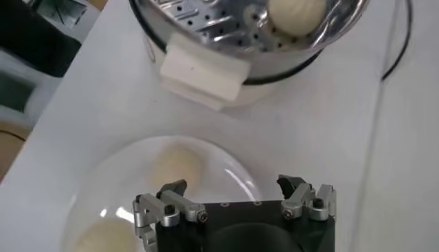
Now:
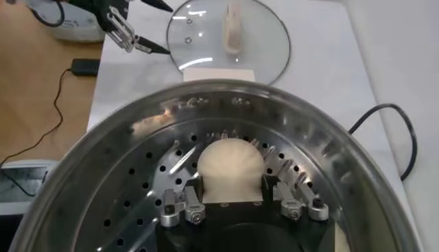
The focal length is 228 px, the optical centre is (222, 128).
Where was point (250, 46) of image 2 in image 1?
out of view
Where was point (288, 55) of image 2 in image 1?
out of view
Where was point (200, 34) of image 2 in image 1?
out of view
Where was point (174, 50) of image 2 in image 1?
out of view
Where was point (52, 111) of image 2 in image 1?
out of view
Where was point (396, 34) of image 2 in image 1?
out of view
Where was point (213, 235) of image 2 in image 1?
on the gripper
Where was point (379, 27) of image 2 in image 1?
out of view
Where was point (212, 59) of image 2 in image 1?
out of view
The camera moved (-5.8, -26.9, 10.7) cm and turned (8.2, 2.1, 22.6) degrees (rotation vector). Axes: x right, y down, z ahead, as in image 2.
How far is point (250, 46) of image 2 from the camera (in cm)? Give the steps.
In image 1: out of view, so can't triangulate
Depth by eye ≈ 47.9 cm
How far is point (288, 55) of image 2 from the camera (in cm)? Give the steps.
In image 1: out of view, so can't triangulate
Depth by eye ≈ 47.4 cm
